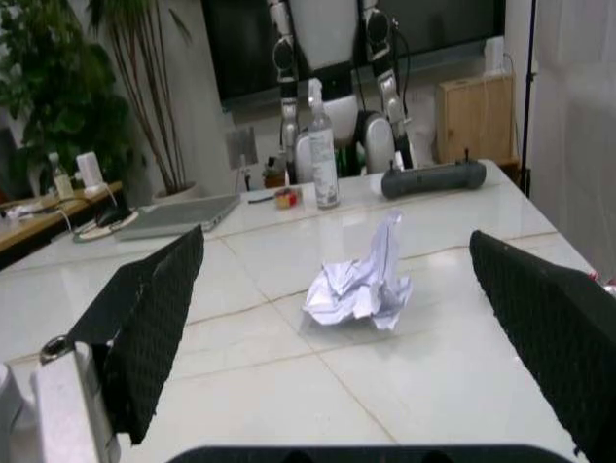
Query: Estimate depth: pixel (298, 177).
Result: Roughly 1.025 meters.
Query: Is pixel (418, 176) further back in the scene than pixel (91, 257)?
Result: No.
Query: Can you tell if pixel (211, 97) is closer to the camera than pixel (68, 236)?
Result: No.
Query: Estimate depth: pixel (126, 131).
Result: Roughly 2.901 meters.
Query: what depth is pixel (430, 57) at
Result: Roughly 2.091 meters.
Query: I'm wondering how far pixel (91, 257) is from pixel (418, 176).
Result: Roughly 0.817 meters.
